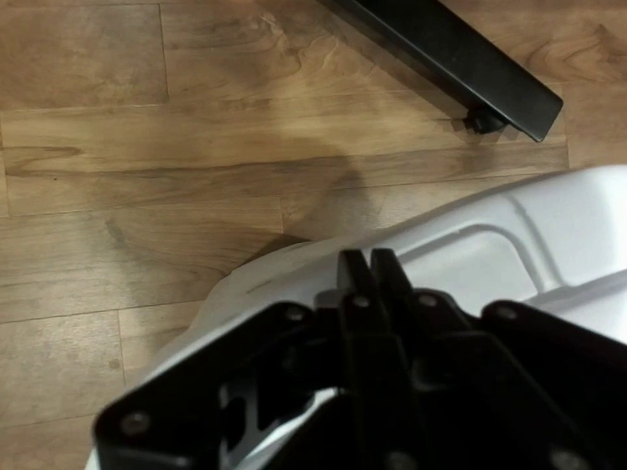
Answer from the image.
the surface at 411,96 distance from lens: 84.1 cm
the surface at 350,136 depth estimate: 81.7 cm
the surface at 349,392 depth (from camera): 8.8 cm
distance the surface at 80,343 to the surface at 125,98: 39.0 cm
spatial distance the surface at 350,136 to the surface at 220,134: 21.8 cm
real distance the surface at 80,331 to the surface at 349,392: 74.2 cm
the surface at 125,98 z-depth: 73.9 cm
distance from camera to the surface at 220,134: 77.0 cm
